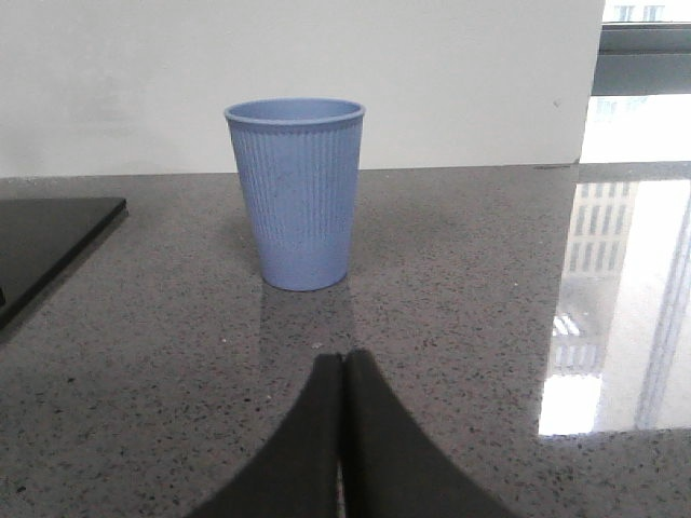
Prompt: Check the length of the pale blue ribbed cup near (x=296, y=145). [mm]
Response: I'd put the pale blue ribbed cup near (x=296, y=145) at 124mm.

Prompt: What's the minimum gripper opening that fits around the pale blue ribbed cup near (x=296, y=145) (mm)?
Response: Roughly 65mm.

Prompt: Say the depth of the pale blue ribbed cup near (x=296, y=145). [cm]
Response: It's about 28.0cm away.

